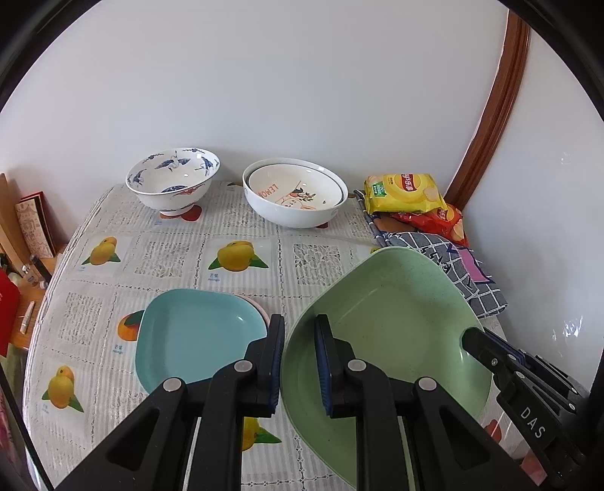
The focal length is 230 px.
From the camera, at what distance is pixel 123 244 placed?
1.030 feet

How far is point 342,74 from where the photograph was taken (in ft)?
1.160

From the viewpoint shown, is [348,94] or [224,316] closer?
[224,316]

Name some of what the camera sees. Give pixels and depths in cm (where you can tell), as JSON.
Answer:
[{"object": "blue plate", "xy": [199, 335], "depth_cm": 24.4}, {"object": "green plate", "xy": [392, 324], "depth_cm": 14.3}, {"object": "table", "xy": [170, 253], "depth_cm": 32.5}, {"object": "big white bowl", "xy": [295, 208]}, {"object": "blue-patterned bowl", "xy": [172, 181], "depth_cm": 41.0}]

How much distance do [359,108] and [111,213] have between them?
1.870 feet

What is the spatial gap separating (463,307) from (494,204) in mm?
589

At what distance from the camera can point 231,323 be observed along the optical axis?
0.863 feet

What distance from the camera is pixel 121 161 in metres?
0.386

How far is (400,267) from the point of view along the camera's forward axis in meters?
0.150

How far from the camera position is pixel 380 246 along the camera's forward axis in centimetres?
43.3

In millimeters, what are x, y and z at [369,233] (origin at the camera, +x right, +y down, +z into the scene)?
(145, -61, 456)

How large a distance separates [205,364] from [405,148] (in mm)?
616

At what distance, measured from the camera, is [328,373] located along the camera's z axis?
75 millimetres

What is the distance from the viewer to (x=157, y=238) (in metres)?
0.338

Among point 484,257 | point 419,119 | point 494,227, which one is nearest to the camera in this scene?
point 419,119

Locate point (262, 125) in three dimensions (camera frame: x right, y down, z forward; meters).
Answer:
(-0.075, -0.286, 0.421)

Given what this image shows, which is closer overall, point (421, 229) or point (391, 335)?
point (391, 335)

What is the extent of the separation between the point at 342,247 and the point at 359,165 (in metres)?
0.257
